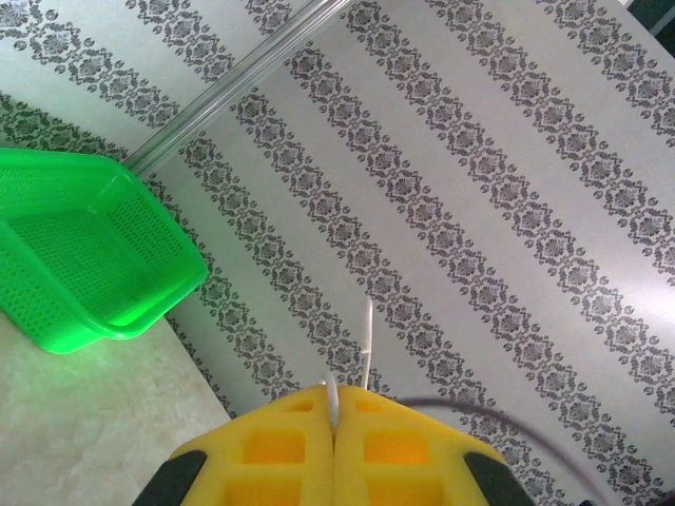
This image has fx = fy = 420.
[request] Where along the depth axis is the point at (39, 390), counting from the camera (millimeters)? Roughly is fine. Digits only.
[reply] 435
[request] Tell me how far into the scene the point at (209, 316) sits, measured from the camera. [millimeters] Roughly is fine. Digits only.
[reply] 798
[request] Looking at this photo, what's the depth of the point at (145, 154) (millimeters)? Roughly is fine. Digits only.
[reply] 805
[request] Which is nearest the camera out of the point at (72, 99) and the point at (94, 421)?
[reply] point at (94, 421)
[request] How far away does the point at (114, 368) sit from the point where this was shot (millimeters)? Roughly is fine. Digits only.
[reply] 546
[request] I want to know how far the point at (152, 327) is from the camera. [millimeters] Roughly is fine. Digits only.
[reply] 677
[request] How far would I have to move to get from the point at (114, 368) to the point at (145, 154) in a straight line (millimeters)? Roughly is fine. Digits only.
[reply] 440
